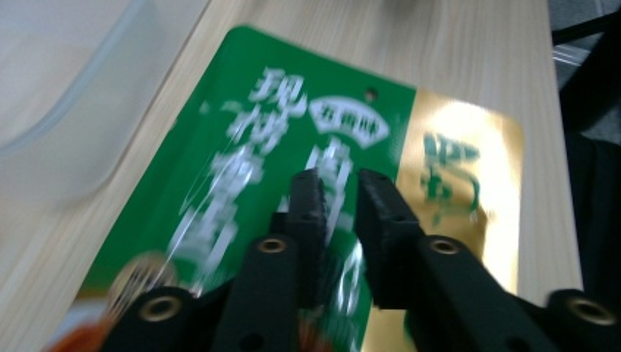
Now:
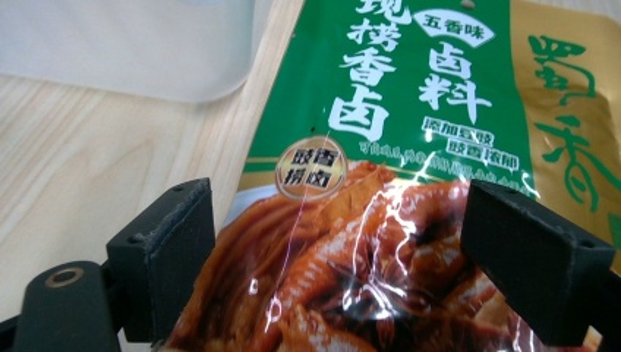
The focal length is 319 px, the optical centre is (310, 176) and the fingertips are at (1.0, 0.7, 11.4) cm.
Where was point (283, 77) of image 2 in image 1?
[149, 174]
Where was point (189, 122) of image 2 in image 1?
[43, 222]
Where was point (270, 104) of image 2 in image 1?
[126, 209]
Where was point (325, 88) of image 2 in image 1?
[183, 195]
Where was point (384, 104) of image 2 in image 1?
[237, 217]
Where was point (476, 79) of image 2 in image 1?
[349, 189]
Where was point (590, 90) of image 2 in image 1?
[473, 206]
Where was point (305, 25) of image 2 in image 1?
[189, 113]
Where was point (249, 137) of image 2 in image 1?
[100, 242]
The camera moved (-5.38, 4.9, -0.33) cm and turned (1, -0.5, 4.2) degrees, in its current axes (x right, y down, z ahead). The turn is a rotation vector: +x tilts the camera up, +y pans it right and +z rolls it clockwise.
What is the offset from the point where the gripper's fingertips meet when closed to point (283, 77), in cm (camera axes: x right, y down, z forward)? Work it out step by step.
In image 1: (149, 174)
Lens distortion: small
With the camera's turn undone = (149, 174) rotated by (-1, 0.5, -4.2) degrees = (153, 191)
Parallax in x = 153 − 283 = -130 px
Pixels from centre = 153 − 310 = -157 px
Depth = (focal length × move right − pixels from centre × move ahead) / parallax = (319 × (-5.38) − (-157) × (-0.33)) / (-130) = (-1716.22 − 51.81) / (-130) = -1768.03 / (-130) = 13.6 cm
Right of the camera = (x − centre x) × depth / focal length = (283 − 310) × 13.6 / 319 = -1.2 cm
Down from the camera = (y − centre y) × depth / focal length = (77 − 176) × 13.6 / 319 = -4.2 cm
From the fingertips = (right, down, depth) − fingertips = (-1.2, -4.2, 13.6) − (1.0, 0.7, 11.4) = (-2.2, -4.9, 2.2) cm
Between the fingers? no
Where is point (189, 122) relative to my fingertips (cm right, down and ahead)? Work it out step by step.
In image 1: (43, 222)
Lens distortion: small
With the camera's turn undone = (43, 222) rotated by (-1, 0.5, -4.2) degrees = (51, 247)
Parallax in x = 51 − 189 = -138 px
Pixels from centre = 51 − 310 = -259 px
Depth = (focal length × move right − pixels from centre × move ahead) / parallax = (319 × (-5.38) − (-259) × (-0.33)) / (-138) = (-1716.22 − 85.47) / (-138) = -1801.69 / (-138) = 13.1 cm
Right of the camera = (x − centre x) × depth / focal length = (189 − 310) × 13.1 / 319 = -5.0 cm
Down from the camera = (y − centre y) × depth / focal length = (122 − 176) × 13.1 / 319 = -2.2 cm
From the fingertips = (right, down, depth) − fingertips = (-5.0, -2.2, 13.1) − (1.0, 0.7, 11.4) = (-6.0, -2.9, 1.7) cm
Between the fingers? no
